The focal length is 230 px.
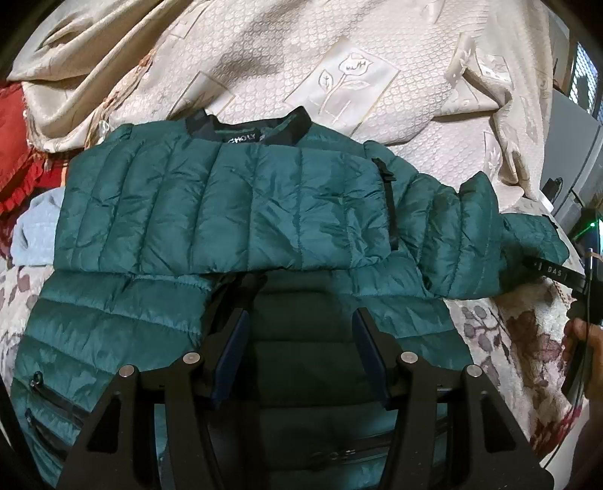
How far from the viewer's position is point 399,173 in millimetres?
266

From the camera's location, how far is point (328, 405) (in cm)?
12.4

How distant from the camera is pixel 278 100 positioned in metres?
0.289

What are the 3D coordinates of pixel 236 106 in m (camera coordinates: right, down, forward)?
(-0.096, -0.216, 0.284)

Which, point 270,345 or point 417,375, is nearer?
point 417,375

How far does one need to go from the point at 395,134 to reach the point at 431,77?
13.0 centimetres

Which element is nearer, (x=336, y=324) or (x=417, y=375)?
(x=417, y=375)

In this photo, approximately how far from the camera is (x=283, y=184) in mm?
225

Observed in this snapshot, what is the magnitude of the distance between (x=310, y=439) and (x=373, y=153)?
31.0cm

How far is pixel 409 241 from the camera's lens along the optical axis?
0.233 meters

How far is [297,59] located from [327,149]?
17.8cm

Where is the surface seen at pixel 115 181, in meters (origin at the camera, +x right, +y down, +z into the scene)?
(-0.197, -0.075, 0.179)

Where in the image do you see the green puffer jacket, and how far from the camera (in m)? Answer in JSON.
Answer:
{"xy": [225, 211], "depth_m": 0.198}

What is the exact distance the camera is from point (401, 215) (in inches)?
9.44

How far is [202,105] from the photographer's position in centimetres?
26.6

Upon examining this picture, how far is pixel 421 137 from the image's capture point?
33.0 centimetres

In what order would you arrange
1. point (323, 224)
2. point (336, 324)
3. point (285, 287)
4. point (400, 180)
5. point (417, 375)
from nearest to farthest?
point (417, 375)
point (336, 324)
point (285, 287)
point (323, 224)
point (400, 180)

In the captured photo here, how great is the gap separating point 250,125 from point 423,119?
0.265m
